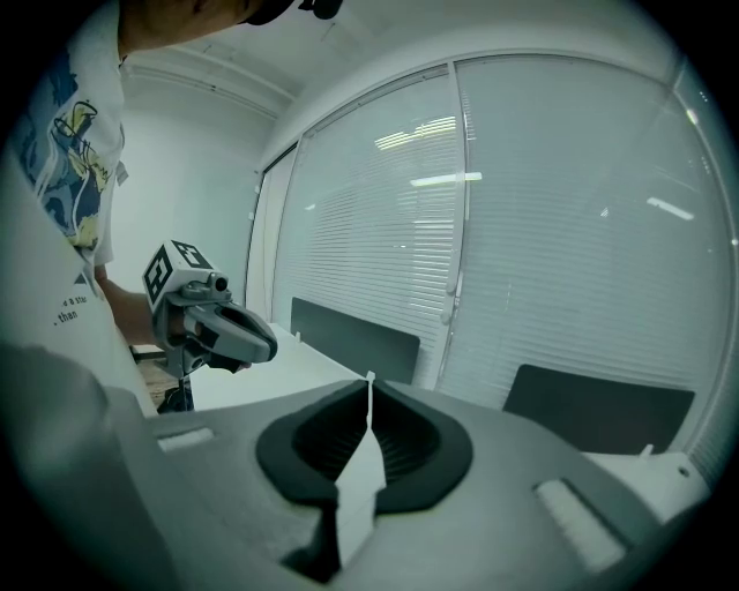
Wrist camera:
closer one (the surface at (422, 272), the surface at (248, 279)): The surface at (422, 272)
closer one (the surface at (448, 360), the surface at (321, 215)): The surface at (448, 360)
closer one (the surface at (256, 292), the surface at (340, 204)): The surface at (340, 204)
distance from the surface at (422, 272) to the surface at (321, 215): 64.9cm
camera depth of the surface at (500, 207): 42.3cm
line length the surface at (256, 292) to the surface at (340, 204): 125.2cm
